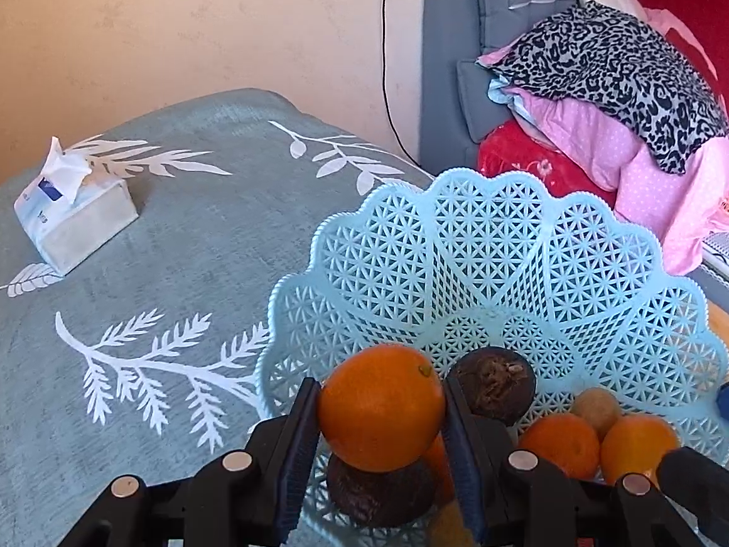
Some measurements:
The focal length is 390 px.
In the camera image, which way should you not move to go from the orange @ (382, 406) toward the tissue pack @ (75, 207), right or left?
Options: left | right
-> right
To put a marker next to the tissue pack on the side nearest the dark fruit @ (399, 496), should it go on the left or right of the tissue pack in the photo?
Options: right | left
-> right
